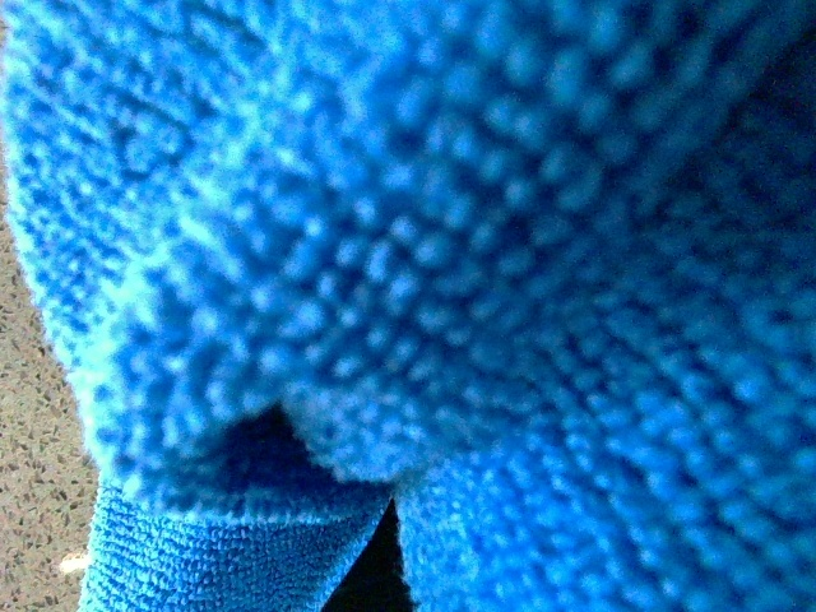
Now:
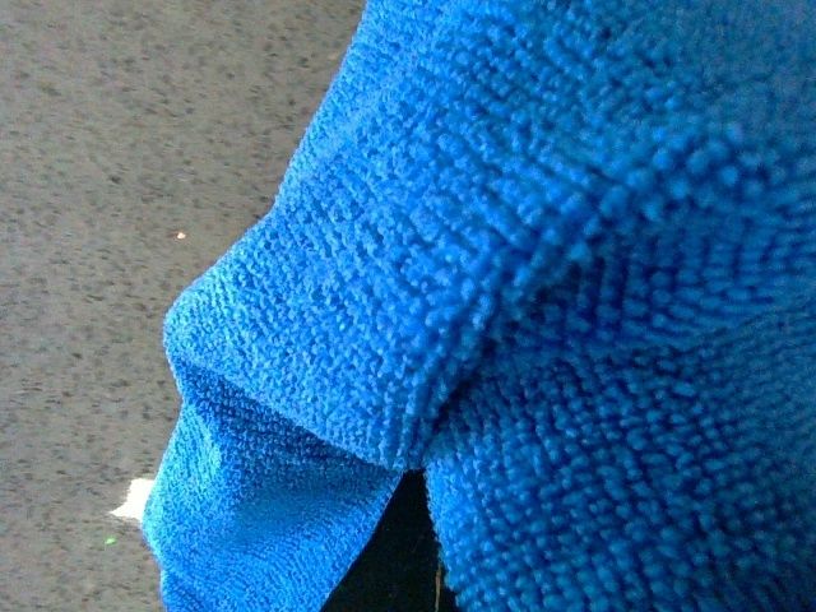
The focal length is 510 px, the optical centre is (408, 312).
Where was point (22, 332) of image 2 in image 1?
out of view
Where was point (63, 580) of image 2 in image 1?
out of view
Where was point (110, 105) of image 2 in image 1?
out of view
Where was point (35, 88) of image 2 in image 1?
out of view
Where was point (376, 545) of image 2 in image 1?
on the gripper
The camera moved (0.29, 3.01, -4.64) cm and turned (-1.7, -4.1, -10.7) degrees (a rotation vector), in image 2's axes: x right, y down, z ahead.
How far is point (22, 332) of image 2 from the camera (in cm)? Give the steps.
Match in image 1: out of view, so can't triangulate
Estimated depth ≈ 21.8 cm
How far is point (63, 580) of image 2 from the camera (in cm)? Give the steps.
Match in image 1: out of view, so can't triangulate
Estimated depth ≈ 21.6 cm
